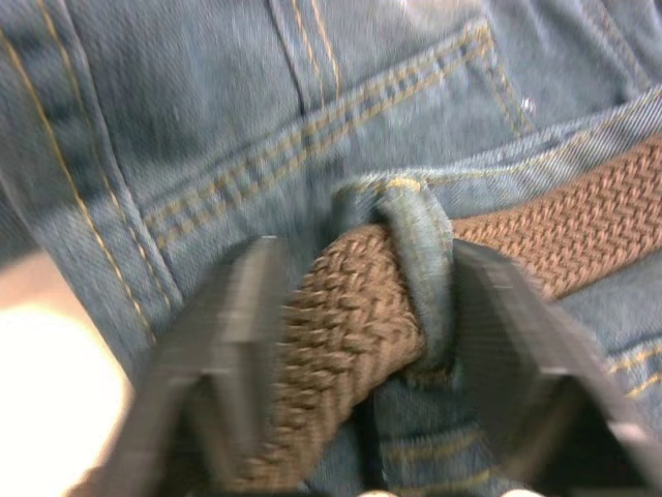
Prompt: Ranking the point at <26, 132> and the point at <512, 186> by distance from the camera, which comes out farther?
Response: Farther: the point at <512, 186>

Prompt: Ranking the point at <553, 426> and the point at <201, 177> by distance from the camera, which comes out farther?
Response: Farther: the point at <201, 177>

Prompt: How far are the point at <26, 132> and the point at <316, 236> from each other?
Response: They're about 2.6 inches apart.

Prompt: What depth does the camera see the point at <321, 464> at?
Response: That's 3.4 inches.

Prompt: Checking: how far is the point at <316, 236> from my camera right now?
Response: Roughly 4.2 inches from the viewpoint.

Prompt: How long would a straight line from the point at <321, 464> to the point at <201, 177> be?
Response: 2.7 inches

